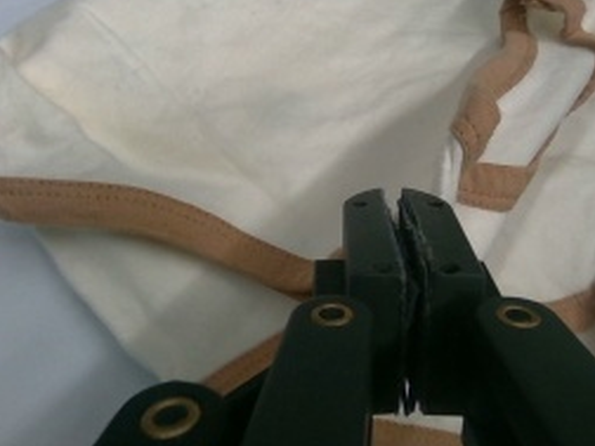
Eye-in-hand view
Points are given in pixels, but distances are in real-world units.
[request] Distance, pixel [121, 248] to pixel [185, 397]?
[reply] approx. 3.3 inches
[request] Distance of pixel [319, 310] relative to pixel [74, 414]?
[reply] approx. 3.6 inches
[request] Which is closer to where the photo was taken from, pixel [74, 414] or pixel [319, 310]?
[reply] pixel [319, 310]
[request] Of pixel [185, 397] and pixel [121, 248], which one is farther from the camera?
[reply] pixel [121, 248]
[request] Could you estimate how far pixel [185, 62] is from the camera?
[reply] approx. 7.1 inches
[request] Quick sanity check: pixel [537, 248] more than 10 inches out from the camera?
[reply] no
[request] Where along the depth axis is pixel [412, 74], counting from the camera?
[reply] approx. 7.8 inches
